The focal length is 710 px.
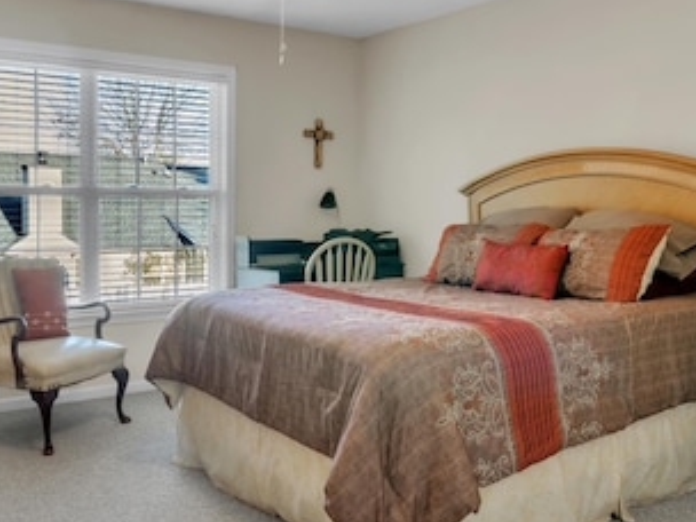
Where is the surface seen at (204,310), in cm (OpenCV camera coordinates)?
(-66, 22, 318)

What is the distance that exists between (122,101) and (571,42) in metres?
2.77

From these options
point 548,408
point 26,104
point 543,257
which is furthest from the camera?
point 26,104

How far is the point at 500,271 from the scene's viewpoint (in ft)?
11.8

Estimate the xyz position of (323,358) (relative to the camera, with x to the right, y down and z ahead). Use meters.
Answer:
(-0.09, 0.33, 2.48)

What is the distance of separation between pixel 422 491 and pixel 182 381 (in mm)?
1461

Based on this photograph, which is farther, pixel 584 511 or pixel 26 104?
pixel 26 104

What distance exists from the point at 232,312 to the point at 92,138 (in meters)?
2.01

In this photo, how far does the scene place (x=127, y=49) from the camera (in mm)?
4368

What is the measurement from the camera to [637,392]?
292 cm

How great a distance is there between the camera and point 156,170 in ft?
15.3

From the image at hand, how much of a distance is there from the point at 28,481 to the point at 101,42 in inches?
105

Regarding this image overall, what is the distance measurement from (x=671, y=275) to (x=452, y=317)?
4.11ft

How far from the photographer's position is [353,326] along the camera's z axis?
262 cm

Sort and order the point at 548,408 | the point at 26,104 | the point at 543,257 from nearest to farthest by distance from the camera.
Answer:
the point at 548,408 → the point at 543,257 → the point at 26,104

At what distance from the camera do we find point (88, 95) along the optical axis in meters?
4.30

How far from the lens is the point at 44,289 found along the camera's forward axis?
150 inches

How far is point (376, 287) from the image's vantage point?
3.75 metres

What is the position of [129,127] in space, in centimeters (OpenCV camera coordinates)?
(-145, -89, 451)

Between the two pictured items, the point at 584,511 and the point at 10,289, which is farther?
the point at 10,289

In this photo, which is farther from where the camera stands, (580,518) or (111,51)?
(111,51)

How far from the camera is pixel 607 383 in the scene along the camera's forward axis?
2805 millimetres

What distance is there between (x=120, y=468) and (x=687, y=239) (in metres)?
2.82
